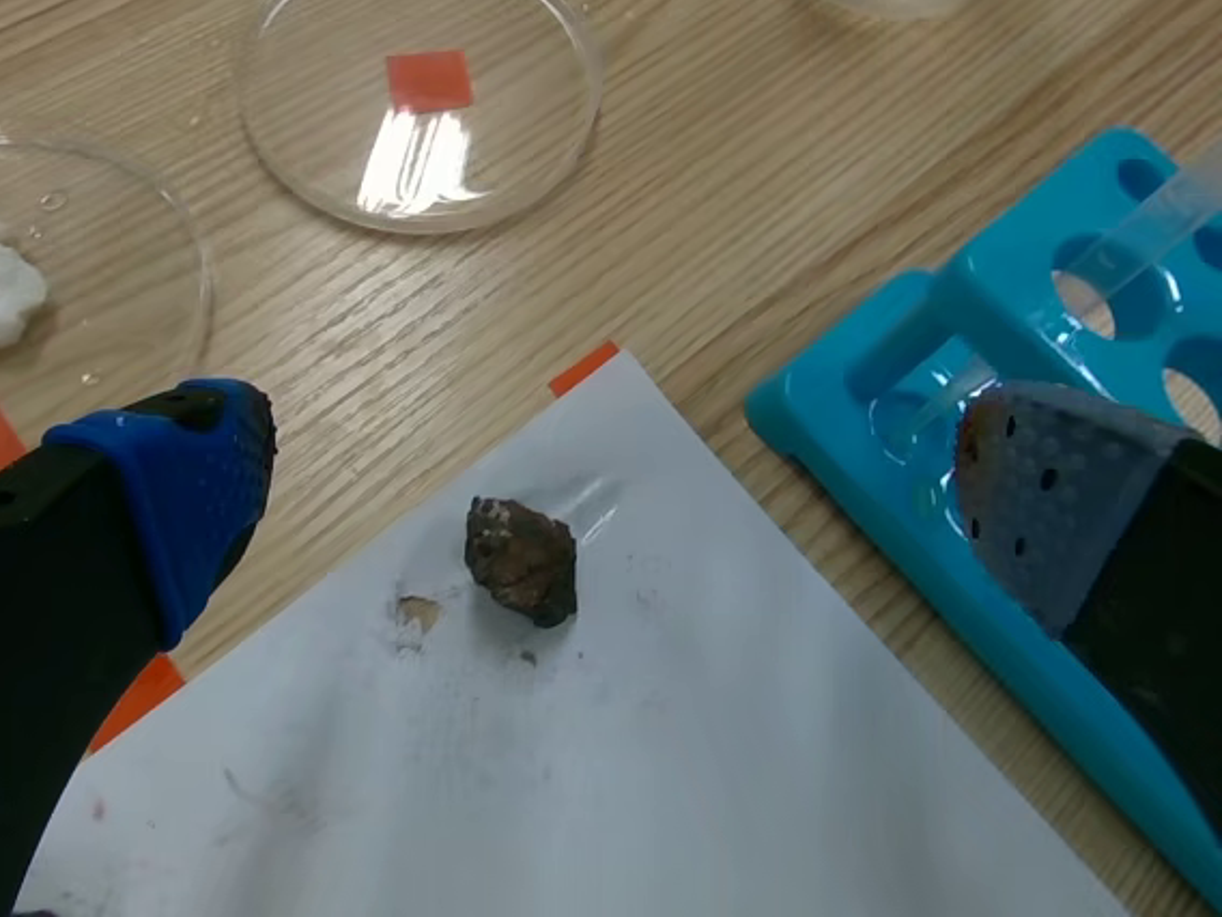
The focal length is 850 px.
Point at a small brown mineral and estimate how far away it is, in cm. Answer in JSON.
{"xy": [523, 562], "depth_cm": 15.7}
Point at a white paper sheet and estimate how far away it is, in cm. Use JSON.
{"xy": [706, 791], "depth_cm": 16.4}
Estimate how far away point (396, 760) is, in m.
0.160
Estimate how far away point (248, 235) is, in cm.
19.9
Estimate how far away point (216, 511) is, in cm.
9.6
